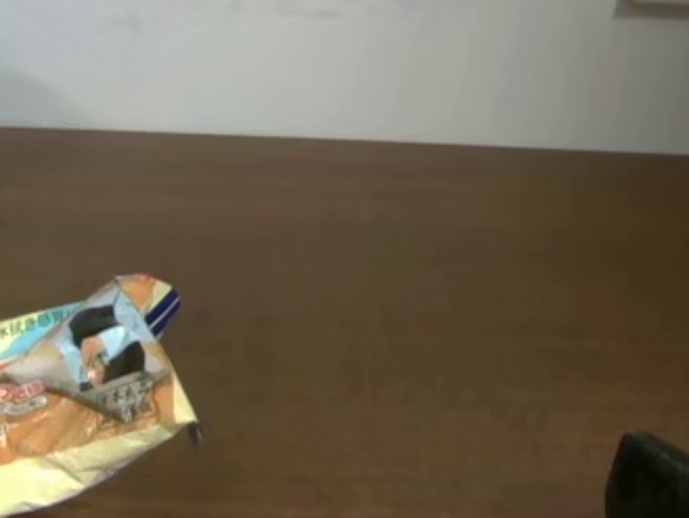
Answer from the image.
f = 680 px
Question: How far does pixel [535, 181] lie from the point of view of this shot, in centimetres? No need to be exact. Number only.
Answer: 60

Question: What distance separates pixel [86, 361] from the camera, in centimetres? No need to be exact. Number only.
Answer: 26

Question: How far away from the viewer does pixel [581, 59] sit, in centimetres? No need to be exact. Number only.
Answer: 61

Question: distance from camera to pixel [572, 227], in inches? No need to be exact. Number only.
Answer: 21

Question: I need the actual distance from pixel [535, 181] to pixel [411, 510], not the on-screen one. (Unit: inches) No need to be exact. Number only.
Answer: 15

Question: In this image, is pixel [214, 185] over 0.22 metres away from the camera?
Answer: Yes

